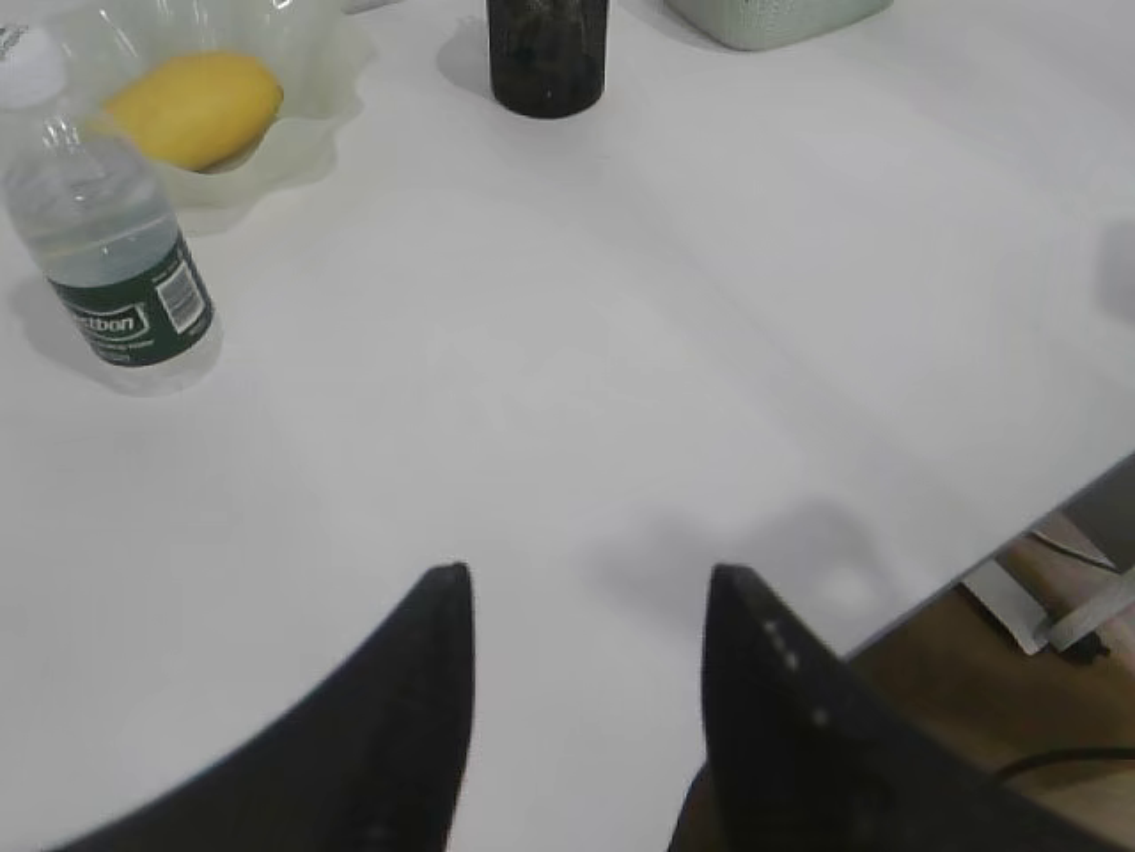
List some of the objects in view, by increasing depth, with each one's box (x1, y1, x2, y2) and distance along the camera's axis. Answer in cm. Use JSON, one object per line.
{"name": "clear plastic water bottle", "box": [0, 25, 222, 396], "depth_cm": 35.5}
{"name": "yellow mango", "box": [105, 51, 282, 170], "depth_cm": 49.9}
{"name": "black cup", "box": [488, 0, 608, 119], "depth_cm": 54.7}
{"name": "white bowl", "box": [48, 0, 374, 233], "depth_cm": 56.6}

